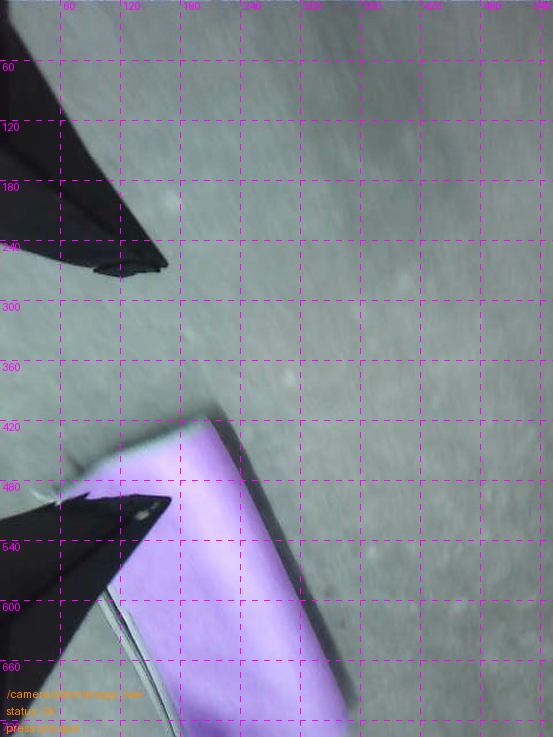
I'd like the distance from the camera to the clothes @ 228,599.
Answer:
Approximately 13.5 in.
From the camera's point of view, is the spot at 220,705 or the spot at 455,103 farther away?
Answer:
The spot at 220,705.
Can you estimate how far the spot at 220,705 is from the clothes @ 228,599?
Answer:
Approximately 3.3 in.
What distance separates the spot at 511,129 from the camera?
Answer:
Approximately 11.3 in.
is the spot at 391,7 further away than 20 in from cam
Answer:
No.
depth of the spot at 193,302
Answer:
Approximately 12.6 in.
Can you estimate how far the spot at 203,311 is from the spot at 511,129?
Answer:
Approximately 7.9 in.
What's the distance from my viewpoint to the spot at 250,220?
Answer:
Approximately 12.1 in.
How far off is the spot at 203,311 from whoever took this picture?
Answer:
Approximately 12.6 in.
